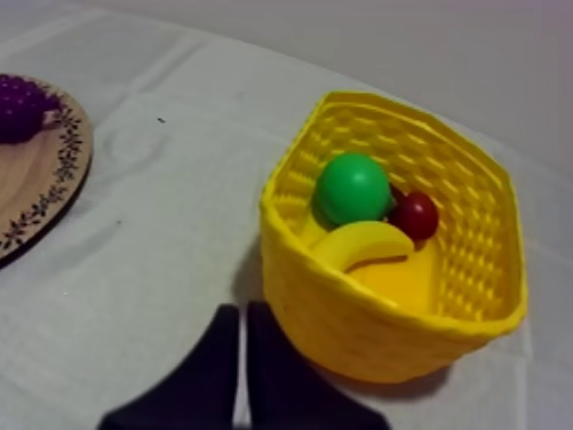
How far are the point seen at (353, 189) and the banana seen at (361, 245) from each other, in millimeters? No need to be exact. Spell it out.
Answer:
Forty-six millimetres.
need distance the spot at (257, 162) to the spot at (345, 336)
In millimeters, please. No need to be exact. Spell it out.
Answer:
Two hundred thirty-two millimetres.
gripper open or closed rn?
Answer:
It looks closed or nearly so, with the two dark fingers almost touching.
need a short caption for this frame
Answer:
Toy fruit in a yellow basket
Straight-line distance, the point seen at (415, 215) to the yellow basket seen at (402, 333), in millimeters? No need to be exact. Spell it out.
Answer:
One hundred eighty millimetres.
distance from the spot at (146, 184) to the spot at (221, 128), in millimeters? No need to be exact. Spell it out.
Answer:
One hundred seventeen millimetres.
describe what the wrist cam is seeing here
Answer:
A yellow woven-pattern basket sits on a pale cloth-covered surface, holding a yellow banana, a round green item and dark red items. Part of a round wooden board with a dark leafy border shows at the left, with a bumpy purple item on it. The dark gripper fingers come in from the bottom edge.
